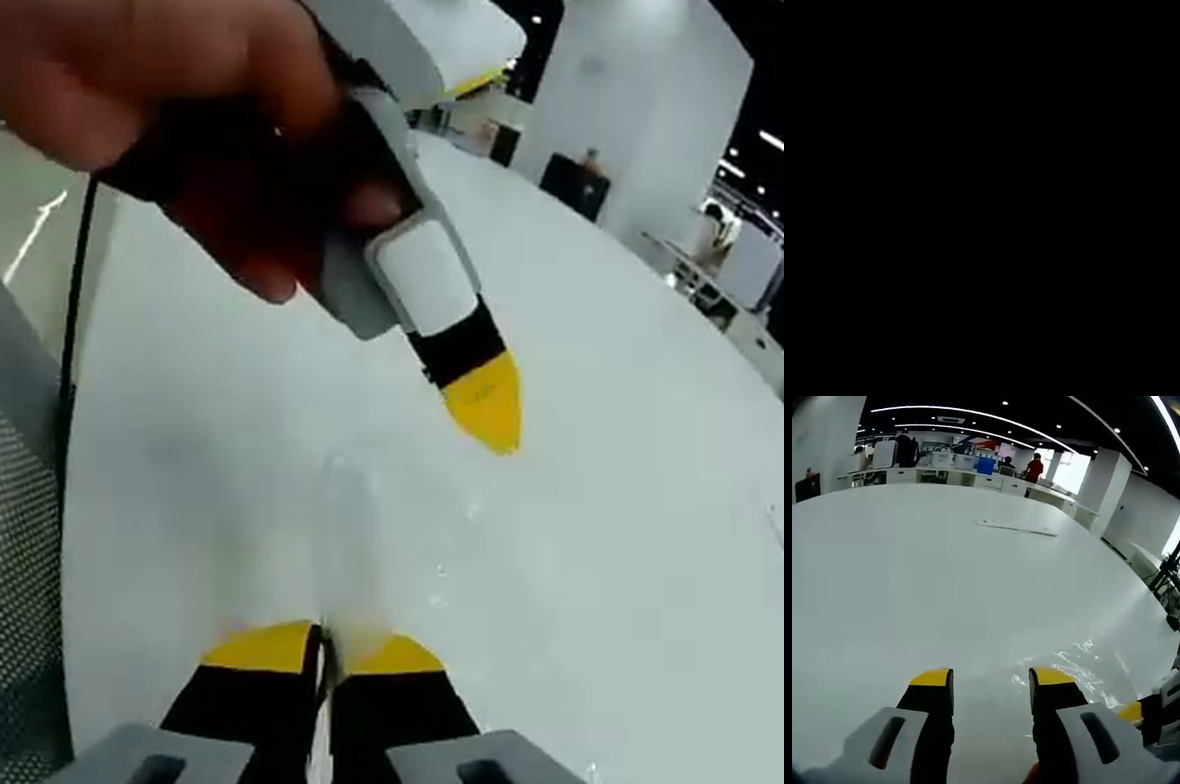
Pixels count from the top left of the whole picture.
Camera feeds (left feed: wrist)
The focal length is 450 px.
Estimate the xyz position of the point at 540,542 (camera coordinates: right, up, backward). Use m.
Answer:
(0.083, -0.081, -0.231)

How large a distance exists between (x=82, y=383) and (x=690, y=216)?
2.611 meters

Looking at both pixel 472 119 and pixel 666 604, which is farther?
pixel 472 119

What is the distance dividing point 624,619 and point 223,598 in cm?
21.0

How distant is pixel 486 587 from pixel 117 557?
16.3 centimetres

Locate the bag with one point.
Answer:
(372, 540)

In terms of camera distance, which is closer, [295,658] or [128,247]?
[295,658]

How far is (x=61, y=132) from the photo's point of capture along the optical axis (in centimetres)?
8.2

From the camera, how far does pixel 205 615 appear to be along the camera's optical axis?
0.144 m

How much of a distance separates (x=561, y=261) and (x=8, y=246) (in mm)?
2026

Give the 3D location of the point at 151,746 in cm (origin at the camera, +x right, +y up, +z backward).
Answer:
(-3.2, -5.2, -4.4)

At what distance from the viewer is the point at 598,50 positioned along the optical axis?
68.07 inches

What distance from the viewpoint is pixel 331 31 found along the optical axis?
9.4cm

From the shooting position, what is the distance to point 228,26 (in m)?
0.081

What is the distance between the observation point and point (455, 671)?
0.162 m

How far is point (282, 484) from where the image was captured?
0.202 m

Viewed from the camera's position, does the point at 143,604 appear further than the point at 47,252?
No

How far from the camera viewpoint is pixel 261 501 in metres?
0.191
